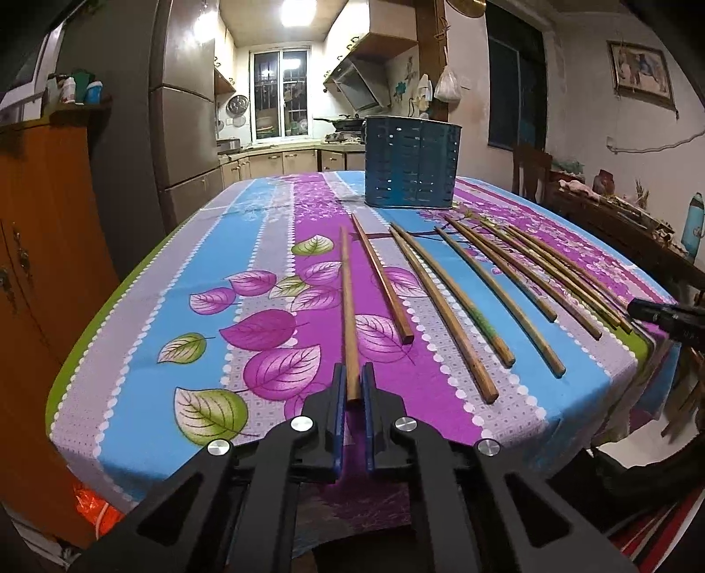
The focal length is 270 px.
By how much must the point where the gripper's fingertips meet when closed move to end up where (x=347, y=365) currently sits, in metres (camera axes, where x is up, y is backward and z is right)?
(0.001, -0.009, -0.002)

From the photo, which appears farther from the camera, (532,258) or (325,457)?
(532,258)

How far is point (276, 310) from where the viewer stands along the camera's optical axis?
18.3cm

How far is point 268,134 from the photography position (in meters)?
2.958

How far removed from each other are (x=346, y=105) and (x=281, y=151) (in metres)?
1.120

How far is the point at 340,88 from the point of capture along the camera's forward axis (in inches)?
91.37

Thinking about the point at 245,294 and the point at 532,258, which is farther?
the point at 532,258

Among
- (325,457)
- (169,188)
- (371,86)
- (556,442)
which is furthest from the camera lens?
(371,86)

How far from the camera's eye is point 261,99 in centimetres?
266.0

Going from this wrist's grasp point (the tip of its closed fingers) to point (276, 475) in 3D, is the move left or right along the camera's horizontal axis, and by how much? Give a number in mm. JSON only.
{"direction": "left", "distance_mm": 17}

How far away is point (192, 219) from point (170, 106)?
594 mm

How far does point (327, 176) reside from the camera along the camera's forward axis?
26.51 inches

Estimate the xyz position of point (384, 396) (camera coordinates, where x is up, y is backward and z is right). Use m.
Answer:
(-0.035, -0.095, 0.012)

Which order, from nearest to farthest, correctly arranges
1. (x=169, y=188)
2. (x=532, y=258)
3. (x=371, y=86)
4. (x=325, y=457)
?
(x=325, y=457), (x=532, y=258), (x=169, y=188), (x=371, y=86)

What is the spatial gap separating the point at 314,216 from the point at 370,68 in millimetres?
2385

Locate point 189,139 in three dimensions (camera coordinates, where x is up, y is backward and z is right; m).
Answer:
(0.589, -0.733, -0.594)

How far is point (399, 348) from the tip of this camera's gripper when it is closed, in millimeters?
36

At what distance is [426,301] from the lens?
0.191 m

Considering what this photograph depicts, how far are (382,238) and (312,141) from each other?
3.331 meters

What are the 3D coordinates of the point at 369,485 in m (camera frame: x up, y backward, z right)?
(-0.072, -0.088, 0.007)

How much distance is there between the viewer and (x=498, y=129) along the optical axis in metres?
1.472

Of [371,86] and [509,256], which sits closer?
[509,256]

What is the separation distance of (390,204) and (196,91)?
100.2 cm

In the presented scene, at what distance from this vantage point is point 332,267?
23.3cm

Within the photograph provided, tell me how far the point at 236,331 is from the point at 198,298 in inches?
2.47

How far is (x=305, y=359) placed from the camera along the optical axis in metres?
0.145

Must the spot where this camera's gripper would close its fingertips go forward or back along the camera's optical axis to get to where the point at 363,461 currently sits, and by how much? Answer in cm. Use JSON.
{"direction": "back", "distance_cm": 3.4}
